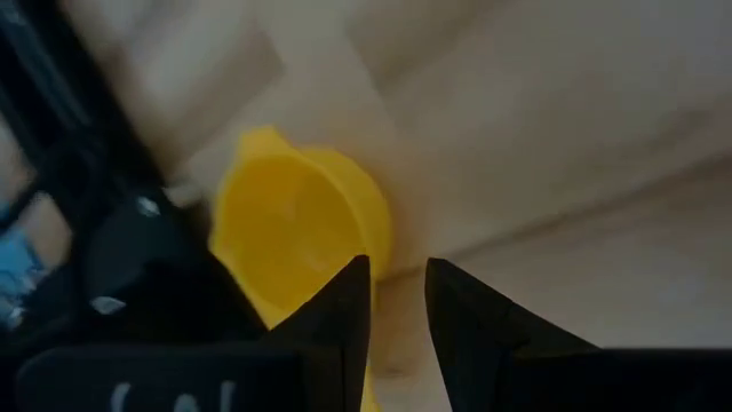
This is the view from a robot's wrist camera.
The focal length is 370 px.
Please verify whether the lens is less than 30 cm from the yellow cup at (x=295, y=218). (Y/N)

Y.

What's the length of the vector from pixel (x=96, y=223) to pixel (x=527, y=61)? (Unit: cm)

Approximately 20.3 cm.

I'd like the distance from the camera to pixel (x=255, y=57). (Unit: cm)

15.2 cm from the camera.

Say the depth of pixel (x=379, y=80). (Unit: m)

It's roughly 0.134 m from the lens.

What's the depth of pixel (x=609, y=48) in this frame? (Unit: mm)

I'd estimate 104 mm.

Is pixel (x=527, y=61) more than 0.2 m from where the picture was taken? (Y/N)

N.

